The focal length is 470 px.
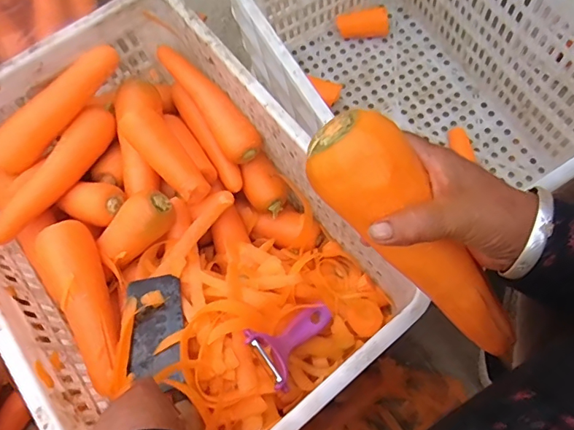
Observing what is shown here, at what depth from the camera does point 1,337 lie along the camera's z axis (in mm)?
452

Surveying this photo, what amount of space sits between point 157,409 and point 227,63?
35.7cm

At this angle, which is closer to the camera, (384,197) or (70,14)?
(384,197)

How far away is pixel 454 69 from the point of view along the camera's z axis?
0.76 metres

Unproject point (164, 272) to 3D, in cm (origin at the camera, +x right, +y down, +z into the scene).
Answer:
(-14.1, 6.6, 56.3)

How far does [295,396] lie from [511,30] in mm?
548

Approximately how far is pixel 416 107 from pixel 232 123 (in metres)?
0.34

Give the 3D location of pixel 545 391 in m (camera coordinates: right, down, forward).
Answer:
(0.125, 0.085, 0.221)

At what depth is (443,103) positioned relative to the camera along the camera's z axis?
759 millimetres

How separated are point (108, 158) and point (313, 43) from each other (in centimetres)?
41.4

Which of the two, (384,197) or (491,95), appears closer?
(384,197)

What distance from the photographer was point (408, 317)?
0.42 metres

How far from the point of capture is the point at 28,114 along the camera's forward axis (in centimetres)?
56.1

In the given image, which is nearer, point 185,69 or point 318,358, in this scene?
point 318,358

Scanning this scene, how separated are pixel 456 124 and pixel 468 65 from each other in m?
0.10

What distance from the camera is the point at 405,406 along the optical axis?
25.21 inches

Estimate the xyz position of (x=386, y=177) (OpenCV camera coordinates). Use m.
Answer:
(0.055, -0.021, 0.250)

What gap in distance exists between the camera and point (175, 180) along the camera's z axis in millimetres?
565

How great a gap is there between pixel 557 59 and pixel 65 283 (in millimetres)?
640

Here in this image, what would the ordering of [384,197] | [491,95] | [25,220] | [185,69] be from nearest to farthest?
1. [384,197]
2. [25,220]
3. [185,69]
4. [491,95]

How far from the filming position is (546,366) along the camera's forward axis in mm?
237

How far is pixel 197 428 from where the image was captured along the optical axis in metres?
0.47

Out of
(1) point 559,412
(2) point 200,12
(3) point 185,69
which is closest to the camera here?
(1) point 559,412
